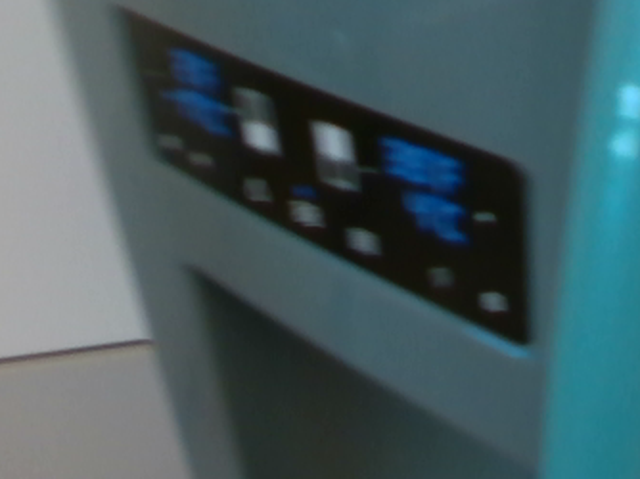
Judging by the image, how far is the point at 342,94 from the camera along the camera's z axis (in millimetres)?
173

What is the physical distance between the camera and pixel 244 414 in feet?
0.856

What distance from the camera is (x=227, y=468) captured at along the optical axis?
27.3 centimetres

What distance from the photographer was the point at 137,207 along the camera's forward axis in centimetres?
24.5

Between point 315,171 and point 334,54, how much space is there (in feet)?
0.076

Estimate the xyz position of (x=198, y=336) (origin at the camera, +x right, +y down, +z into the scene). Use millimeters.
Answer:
(-26, 21, 250)

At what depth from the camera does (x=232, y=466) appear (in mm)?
271

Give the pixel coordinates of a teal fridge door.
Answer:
(336, 437)

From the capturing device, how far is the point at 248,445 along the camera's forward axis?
0.266 metres

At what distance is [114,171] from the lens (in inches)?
9.61

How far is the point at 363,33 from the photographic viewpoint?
0.163 meters

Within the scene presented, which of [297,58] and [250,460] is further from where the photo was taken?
[250,460]

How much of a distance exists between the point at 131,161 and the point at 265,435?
0.071 m

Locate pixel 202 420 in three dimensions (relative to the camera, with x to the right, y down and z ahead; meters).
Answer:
(-0.028, 0.042, 0.272)

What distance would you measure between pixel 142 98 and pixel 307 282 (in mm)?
47

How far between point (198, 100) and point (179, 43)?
0.010 m
